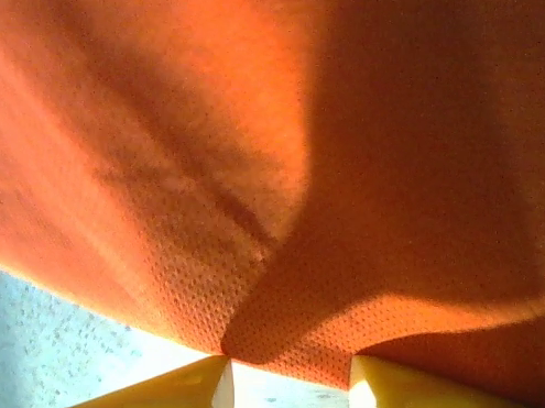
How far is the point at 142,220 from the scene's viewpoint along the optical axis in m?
0.099

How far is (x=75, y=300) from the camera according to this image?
14.1 centimetres

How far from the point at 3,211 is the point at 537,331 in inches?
5.80

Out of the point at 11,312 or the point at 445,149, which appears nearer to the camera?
the point at 445,149

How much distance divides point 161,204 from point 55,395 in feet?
0.597

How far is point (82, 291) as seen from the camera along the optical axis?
0.441 ft

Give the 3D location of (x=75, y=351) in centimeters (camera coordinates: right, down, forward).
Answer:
(-8.2, 6.2, 18.0)

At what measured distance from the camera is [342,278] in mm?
79

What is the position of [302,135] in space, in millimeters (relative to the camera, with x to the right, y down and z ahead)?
(5, -11, 73)

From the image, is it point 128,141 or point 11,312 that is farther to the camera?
point 11,312

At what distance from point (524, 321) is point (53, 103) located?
0.343ft

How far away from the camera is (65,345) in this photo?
18.2 cm

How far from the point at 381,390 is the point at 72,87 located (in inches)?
3.46

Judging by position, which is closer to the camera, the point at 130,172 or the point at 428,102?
the point at 428,102

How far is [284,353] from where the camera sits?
0.092 m

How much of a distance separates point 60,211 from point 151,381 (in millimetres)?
63

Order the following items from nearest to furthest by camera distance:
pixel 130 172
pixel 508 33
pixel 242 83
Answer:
pixel 508 33
pixel 242 83
pixel 130 172

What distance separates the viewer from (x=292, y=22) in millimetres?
66

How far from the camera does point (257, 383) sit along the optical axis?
11.8 centimetres

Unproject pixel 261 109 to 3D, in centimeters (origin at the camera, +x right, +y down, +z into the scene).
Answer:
(-0.2, -1.6, 7.5)

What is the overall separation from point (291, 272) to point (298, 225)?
0.034ft

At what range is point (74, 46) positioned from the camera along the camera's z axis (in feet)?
0.299

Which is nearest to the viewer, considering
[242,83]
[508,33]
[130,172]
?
[508,33]
